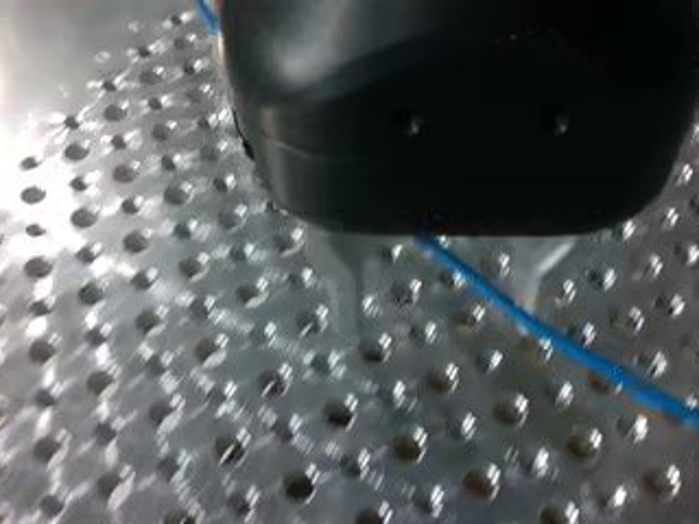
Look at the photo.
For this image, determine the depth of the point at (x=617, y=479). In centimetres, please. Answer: 16.1 centimetres, roughly.
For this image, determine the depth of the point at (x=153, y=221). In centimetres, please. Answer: 21.1 centimetres, roughly.
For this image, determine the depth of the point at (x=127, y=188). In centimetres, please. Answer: 21.9 centimetres, roughly.
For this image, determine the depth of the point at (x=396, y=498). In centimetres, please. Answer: 16.1 centimetres, roughly.
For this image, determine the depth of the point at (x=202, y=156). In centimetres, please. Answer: 22.6 centimetres, roughly.
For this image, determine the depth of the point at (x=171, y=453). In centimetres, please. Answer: 17.0 centimetres, roughly.
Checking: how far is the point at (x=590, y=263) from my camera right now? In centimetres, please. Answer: Close to 19.6 centimetres.
